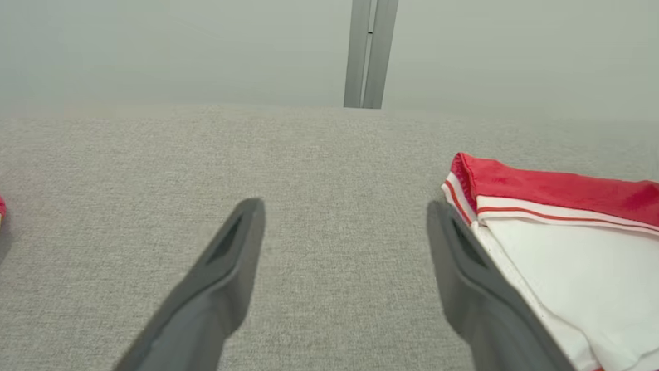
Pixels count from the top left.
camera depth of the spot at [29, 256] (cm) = 25.0
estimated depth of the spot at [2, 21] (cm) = 68.9
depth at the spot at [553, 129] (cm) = 47.6
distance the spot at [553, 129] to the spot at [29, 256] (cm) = 51.9
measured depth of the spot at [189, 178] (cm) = 32.6
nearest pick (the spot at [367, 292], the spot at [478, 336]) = spot at [478, 336]
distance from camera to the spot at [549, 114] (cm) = 86.0
